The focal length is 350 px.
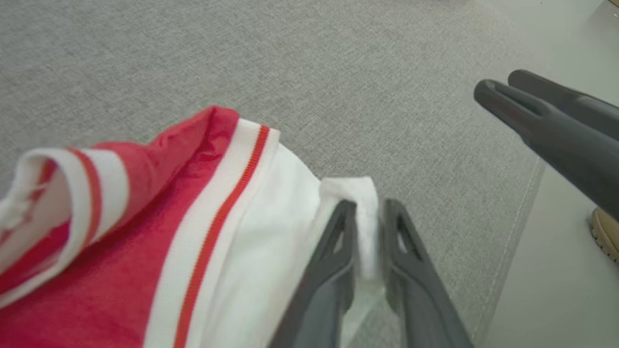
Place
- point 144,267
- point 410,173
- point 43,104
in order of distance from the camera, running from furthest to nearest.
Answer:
point 410,173
point 43,104
point 144,267

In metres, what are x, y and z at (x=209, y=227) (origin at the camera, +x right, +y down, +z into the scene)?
(-0.032, 0.017, 0.115)

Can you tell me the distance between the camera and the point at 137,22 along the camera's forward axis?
197 millimetres

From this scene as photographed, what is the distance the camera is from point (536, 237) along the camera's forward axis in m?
0.618

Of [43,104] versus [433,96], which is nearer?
[43,104]

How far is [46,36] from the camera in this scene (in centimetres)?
17.5

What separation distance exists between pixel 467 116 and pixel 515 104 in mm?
136

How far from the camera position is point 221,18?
21.7cm

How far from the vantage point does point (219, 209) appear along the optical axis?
119 millimetres

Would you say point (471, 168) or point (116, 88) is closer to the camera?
point (116, 88)

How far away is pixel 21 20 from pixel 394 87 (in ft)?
0.658

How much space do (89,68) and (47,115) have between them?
3.1 centimetres

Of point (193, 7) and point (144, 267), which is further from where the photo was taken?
point (193, 7)

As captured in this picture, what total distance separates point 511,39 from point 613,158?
1.045 feet

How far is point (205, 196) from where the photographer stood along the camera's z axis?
4.74 inches

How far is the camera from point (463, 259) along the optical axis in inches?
7.09

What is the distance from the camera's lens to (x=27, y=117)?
149mm

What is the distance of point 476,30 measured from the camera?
0.326m

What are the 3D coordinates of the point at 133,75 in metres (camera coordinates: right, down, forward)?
(-0.082, -0.046, 0.174)

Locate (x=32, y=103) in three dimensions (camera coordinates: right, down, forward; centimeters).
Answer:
(-11.2, -2.9, 15.3)

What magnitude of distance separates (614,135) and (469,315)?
0.112 m

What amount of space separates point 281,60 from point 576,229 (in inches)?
30.06

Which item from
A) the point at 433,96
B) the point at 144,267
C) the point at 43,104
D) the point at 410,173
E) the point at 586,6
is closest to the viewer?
the point at 144,267
